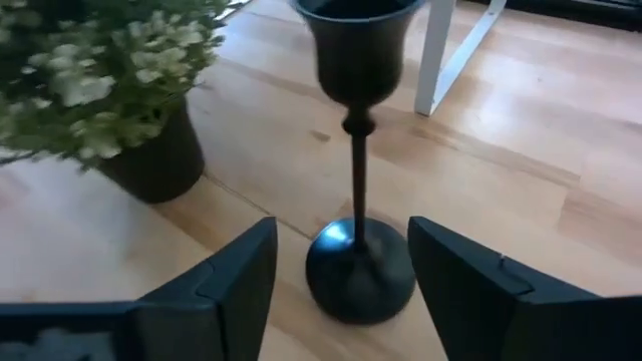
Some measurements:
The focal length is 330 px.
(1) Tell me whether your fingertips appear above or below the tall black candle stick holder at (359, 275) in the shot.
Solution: above
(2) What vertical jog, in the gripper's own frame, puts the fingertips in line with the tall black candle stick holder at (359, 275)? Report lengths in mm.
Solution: down 67
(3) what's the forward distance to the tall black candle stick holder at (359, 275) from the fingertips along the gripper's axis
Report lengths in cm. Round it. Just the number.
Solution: 7
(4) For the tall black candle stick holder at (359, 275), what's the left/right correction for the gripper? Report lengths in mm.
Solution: right 12
